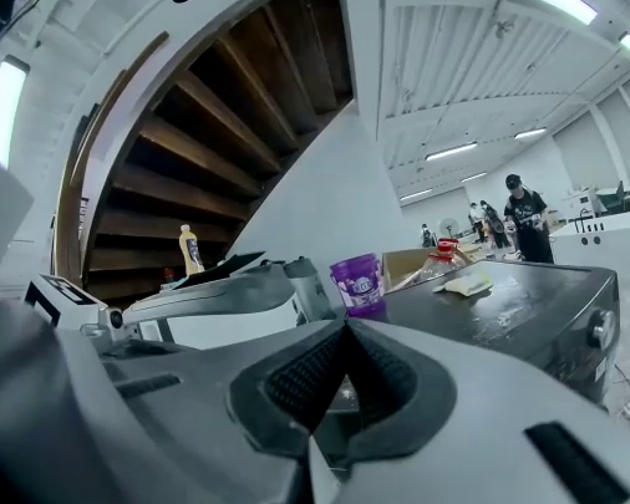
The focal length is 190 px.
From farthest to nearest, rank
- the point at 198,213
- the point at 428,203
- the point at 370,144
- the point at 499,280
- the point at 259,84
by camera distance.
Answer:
the point at 428,203 → the point at 370,144 → the point at 198,213 → the point at 259,84 → the point at 499,280

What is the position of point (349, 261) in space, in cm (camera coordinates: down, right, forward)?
(3.2, 10.4, 57.1)

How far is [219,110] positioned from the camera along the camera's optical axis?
0.842 m

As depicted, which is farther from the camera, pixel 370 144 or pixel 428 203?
pixel 428 203

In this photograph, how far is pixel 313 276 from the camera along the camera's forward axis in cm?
131.2

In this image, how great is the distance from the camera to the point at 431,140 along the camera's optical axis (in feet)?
8.774

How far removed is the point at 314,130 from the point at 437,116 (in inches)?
75.96

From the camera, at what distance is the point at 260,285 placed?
20.93 inches

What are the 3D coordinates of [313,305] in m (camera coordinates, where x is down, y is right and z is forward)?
(0.356, -0.016, 1.253)

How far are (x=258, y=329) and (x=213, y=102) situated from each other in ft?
3.650

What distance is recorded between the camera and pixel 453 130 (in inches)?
93.69

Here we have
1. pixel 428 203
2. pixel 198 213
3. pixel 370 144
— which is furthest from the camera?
pixel 428 203

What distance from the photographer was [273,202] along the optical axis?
1707 millimetres

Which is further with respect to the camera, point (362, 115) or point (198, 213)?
point (362, 115)

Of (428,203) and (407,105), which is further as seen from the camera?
(428,203)

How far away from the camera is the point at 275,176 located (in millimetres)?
1675

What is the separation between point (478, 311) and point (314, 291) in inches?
41.52

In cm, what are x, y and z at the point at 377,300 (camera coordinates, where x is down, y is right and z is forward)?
(15.5, 19.2, 56.3)

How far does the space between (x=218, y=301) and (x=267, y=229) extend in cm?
134.7

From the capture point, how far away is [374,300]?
21.94 inches

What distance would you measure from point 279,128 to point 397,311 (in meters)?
1.431

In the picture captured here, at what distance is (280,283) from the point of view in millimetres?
621

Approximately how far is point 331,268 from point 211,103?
1.034 metres
